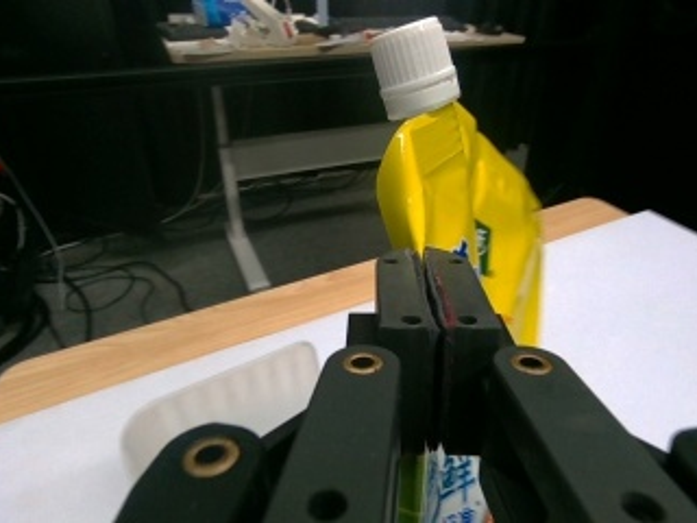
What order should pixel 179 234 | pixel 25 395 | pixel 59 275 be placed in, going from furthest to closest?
pixel 179 234, pixel 59 275, pixel 25 395

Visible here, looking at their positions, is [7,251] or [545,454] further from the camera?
[7,251]

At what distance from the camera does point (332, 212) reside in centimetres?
192.1

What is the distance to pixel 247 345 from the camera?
0.45 m

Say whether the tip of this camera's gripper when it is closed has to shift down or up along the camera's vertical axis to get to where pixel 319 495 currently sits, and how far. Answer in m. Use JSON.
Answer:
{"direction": "down", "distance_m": 0.017}

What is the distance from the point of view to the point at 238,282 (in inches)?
60.31

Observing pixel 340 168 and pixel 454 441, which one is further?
pixel 340 168

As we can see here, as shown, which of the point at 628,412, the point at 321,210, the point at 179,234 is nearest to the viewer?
the point at 628,412

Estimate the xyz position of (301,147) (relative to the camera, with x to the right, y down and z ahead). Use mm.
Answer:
(-162, -401, 1671)

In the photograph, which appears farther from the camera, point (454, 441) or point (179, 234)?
point (179, 234)

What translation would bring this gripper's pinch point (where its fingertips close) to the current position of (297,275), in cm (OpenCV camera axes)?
(-18.2, 3.9, 145.6)

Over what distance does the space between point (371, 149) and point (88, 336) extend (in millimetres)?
1121

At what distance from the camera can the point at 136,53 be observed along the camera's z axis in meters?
1.44

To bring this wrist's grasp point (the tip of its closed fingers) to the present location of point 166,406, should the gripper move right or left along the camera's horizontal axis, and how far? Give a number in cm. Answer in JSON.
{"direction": "left", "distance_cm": 12.2}

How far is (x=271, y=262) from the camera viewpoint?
64.25 inches

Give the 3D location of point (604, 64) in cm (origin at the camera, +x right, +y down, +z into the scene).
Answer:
(68.4, -52.7, 122.1)

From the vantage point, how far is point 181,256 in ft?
5.43

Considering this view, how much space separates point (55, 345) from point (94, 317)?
0.413 ft

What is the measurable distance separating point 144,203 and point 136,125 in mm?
262

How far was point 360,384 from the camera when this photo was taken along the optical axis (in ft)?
0.22

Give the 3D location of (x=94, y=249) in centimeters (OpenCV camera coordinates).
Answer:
(-88.3, -4.2, 169.0)

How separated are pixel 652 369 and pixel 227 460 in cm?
45.9

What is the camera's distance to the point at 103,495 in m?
0.33

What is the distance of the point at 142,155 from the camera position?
4.914ft

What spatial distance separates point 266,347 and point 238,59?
80.2 centimetres

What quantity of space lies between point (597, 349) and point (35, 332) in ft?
4.74

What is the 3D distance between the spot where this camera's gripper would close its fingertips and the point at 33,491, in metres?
0.35
